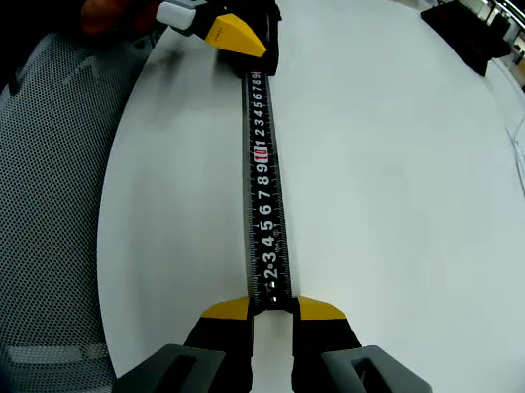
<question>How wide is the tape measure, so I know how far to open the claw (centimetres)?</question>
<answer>2.2 centimetres.</answer>
